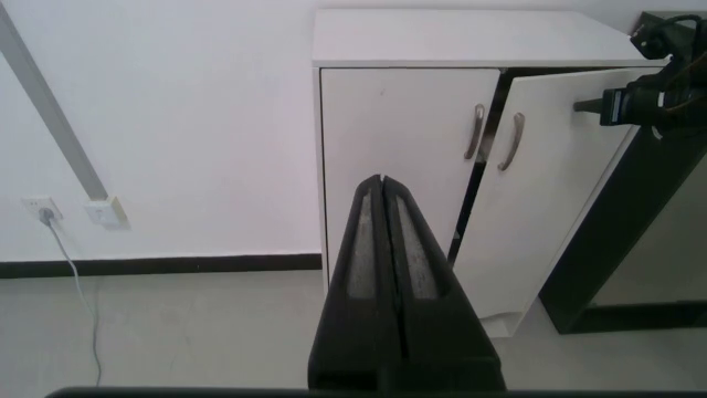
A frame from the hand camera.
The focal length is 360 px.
Operator: Looking at this photo, what's the depth of the cabinet seen at (464, 32)? Use a full sentence.
Robot: The camera is separated from the cabinet seen at (464, 32) by 0.549 meters.
Operator: The spot at (595, 126) is how far from the camera? Use a full sentence.
Robot: The range from the camera to the spot at (595, 126) is 0.547 meters.
Operator: How much distance separates the camera from the spot at (178, 74)? Use a full sentence.
Robot: The depth at the spot at (178, 74) is 0.712 meters.
Operator: How far is the spot at (222, 18) from me, looking through this camera? Use a full sentence.
Robot: The depth at the spot at (222, 18) is 0.655 meters.
Operator: Estimate how far the cabinet seen at (464, 32) lies from the spot at (222, 18) in the physical scene. Use a full sentence.
Robot: The Euclidean distance from the spot at (222, 18) to the cabinet seen at (464, 32) measures 0.426 meters.
